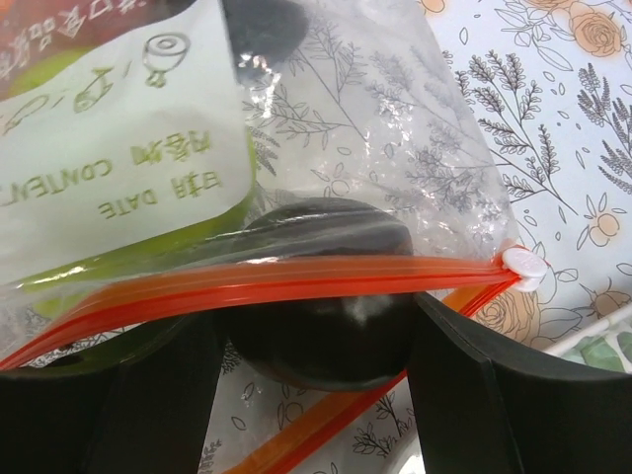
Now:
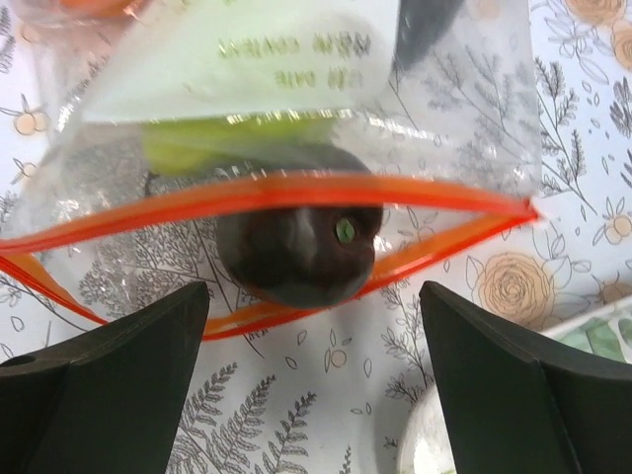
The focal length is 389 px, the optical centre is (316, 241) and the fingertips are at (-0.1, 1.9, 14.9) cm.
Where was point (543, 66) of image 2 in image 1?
[499, 59]
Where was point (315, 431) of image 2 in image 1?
out of view
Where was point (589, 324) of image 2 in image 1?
[583, 342]
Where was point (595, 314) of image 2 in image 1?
[590, 331]
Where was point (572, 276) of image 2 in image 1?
[557, 288]
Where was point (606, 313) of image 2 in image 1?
[602, 328]
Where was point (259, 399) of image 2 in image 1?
[205, 462]
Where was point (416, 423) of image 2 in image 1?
out of view
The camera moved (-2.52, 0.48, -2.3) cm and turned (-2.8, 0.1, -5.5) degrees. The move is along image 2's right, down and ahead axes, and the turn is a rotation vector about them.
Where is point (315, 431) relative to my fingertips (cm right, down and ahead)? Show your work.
In image 1: out of view, so can't triangulate
Depth by eye ≈ 17.1 cm
Right of the camera = (x − centre x) × depth ÷ focal length = (315 − 316) × 17.1 ÷ 389 = 0.0 cm
Down from the camera = (y − centre y) × depth ÷ focal length = (431 − 241) × 17.1 ÷ 389 = 8.4 cm
From the fingertips = (right, down, depth) − fingertips = (0.0, 8.4, 17.1) − (-0.1, 1.9, 14.9) = (0.1, 6.5, 2.2) cm
Would the fingertips close on that exact spot? no
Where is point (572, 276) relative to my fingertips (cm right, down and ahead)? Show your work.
In image 1: (557, 288)
Lens distortion: small
Without the rotation = (557, 288) rotated by (2.8, -0.1, 5.5) degrees = (550, 291)
Disparity in x = 550 − 572 = -22 px
Pixels from centre = 550 − 316 = 234 px
Depth = (focal length × move right − pixels from centre × move ahead) ÷ disparity = (389 × (-2.52) − 234 × (-2.3)) ÷ (-22) = (-980.28 − (-538.2)) ÷ (-22) = -442.08 ÷ (-22) = 20.1 cm
Right of the camera ≈ 13.4 cm
Down from the camera ≈ 1.9 cm
From the fingertips = (right, down, depth) − fingertips = (13.4, 1.9, 20.1) − (-0.1, 1.9, 14.9) = (13.5, 0.0, 5.2) cm
Would the fingertips close on that exact spot? no
